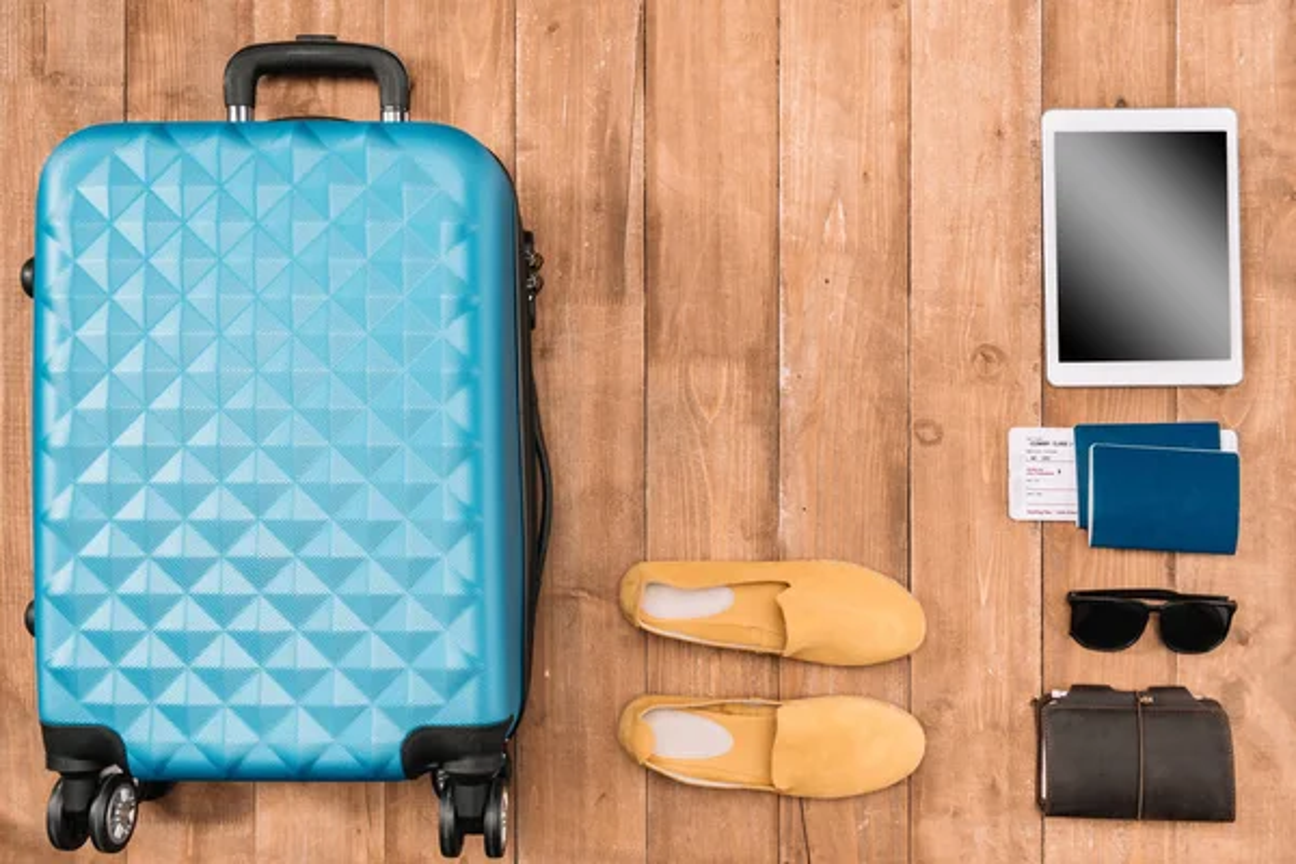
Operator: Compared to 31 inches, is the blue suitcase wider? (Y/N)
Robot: N.
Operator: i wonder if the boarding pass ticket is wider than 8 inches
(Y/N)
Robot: N.
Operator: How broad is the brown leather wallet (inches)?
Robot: About 4.2 inches.
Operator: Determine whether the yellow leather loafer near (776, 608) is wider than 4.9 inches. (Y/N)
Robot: N.
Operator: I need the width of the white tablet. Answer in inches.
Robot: About 6.5 inches.
